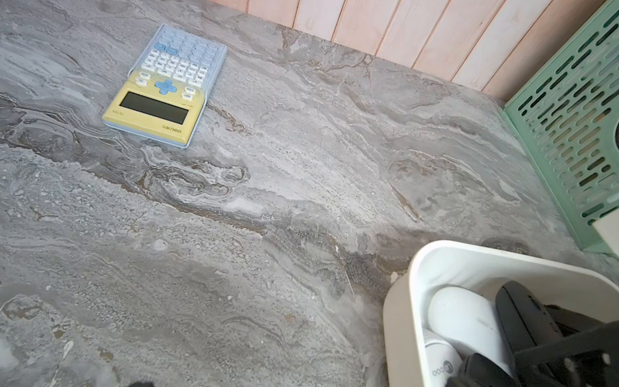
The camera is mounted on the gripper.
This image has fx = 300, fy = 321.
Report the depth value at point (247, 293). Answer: 241 millimetres
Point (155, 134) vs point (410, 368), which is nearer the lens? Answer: point (410, 368)
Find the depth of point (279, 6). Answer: 470 millimetres
